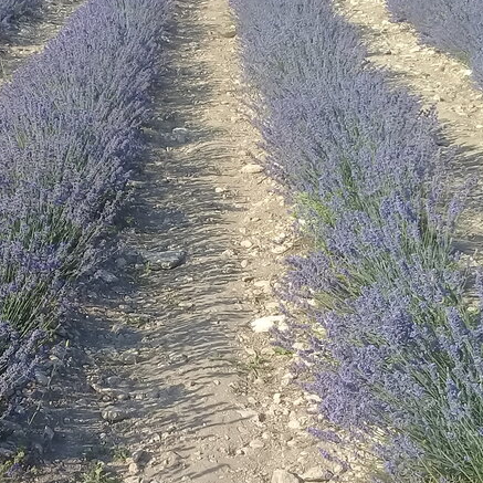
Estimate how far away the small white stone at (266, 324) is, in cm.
359.0
